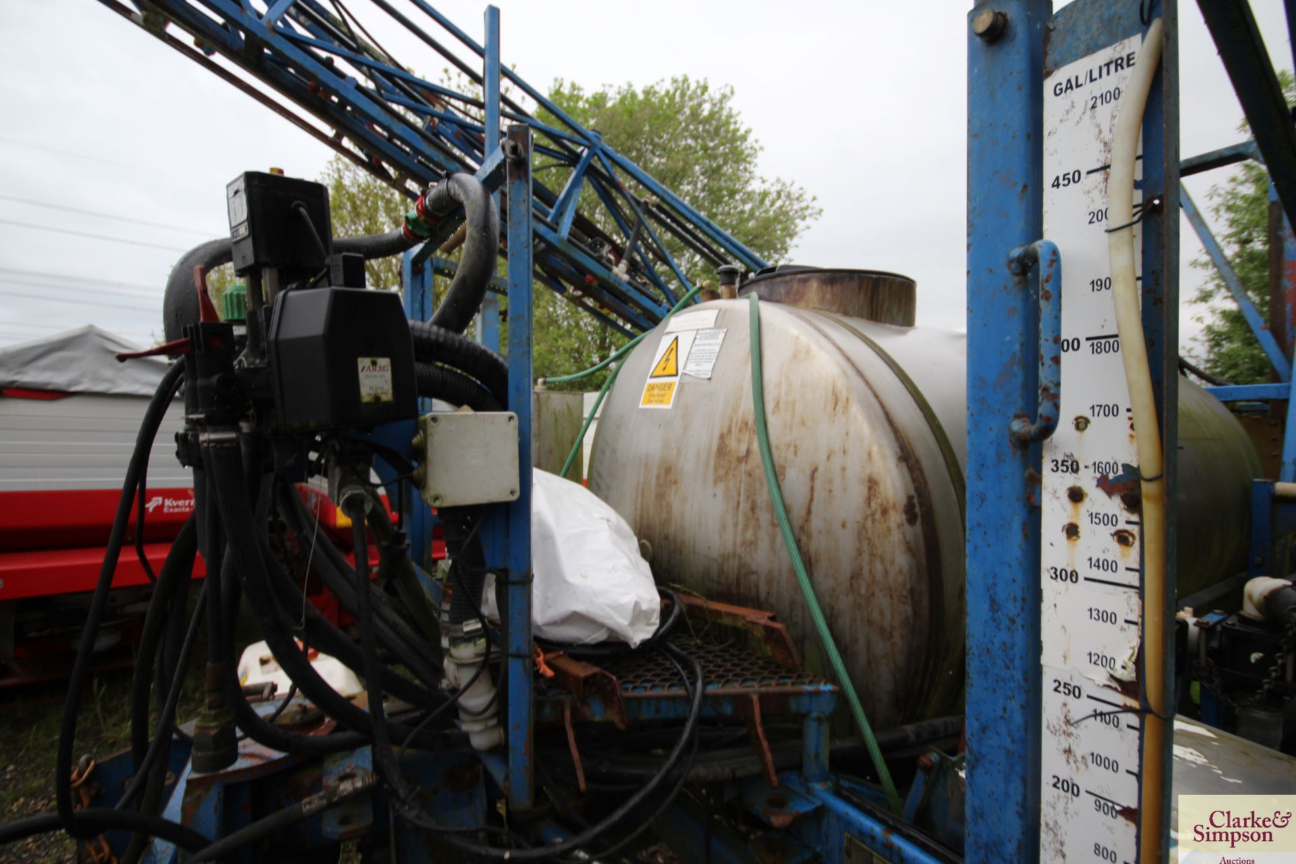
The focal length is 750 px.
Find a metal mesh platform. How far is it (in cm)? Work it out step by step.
Position in the image: (667, 692)
Edges: (535, 689), (831, 684)
Size in pixels = √((831 - 535)² + (689 - 684)²) = 296 px
Physical size ≈ 55.7 cm
Depth = focal length × physical size / size in pixels = 750 × 55.7 / 296 = 141.1 cm
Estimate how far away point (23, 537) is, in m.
3.060
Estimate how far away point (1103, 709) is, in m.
0.947
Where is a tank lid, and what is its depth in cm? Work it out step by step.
Position in the image: (839, 291)
Edges: (746, 281), (915, 301)
Size in pixels = √((915 - 746)² + (301 - 281)²) = 170 px
Physical size ≈ 48.1 cm
Depth = focal length × physical size / size in pixels = 750 × 48.1 / 170 = 212.2 cm
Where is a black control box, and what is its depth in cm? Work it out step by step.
Position in the image: (341, 359)
Edges: (271, 318), (418, 406)
Size in pixels = √((418 - 271)² + (406 - 318)²) = 171 px
Physical size ≈ 25.4 cm
Depth = focal length × physical size / size in pixels = 750 × 25.4 / 171 = 111.4 cm
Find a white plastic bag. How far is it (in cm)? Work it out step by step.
Position in the image: (584, 570)
Edges: (538, 469), (632, 646)
Size in pixels = √((632 - 538)² + (646 - 469)²) = 200 px
Physical size ≈ 41.4 cm
Depth = focal length × physical size / size in pixels = 750 × 41.4 / 200 = 155.2 cm
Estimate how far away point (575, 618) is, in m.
1.507
